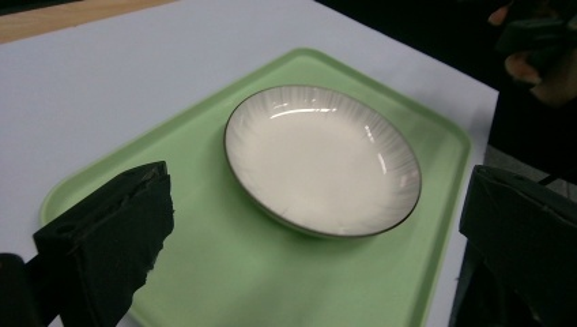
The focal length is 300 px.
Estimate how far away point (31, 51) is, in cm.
31.4
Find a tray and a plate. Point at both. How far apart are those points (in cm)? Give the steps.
Tray: at (245, 273), depth ≈ 21.1 cm
Plate: at (323, 162), depth ≈ 29.0 cm
Gap across the image ≈ 10.2 cm
Depth gap = 29.0 - 21.1 = 7.9 cm
Total distance = √(gap across the image² + depth gap²) = √(10.2² + 7.9²) = 12.9 cm
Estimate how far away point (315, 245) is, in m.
0.237
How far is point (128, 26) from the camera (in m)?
0.386
